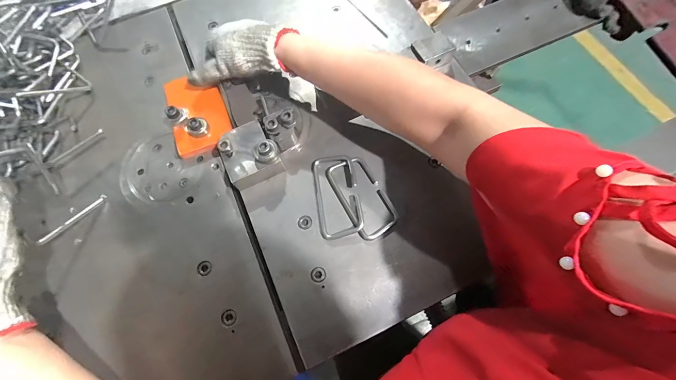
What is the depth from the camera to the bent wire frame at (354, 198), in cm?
36.5
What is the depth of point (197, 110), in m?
0.410
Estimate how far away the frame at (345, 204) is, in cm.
36.6
